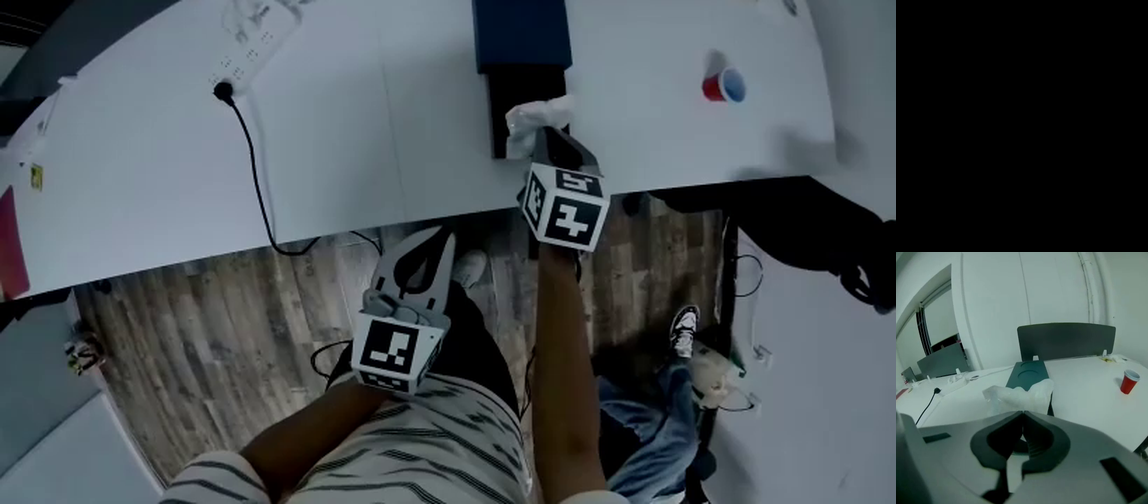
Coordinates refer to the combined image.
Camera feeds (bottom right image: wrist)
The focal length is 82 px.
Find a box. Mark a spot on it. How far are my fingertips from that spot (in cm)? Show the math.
Where the fingertips would meet: pixel (1020, 410), depth ≈ 10.7 cm
Box: pixel (1027, 374), depth ≈ 32.6 cm
Ahead = object depth − fingertip depth = 32.6 − 10.7 = 21.9 cm
Right of the fingertips ≈ 1.6 cm
Down from the fingertips ≈ -4.1 cm
Distance = √(ahead² + right² + down²) = √(21.9² + 1.6² + (-4.1)²) = 22.3 cm
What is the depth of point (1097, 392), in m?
0.266
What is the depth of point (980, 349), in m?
0.622
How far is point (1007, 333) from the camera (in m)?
0.575
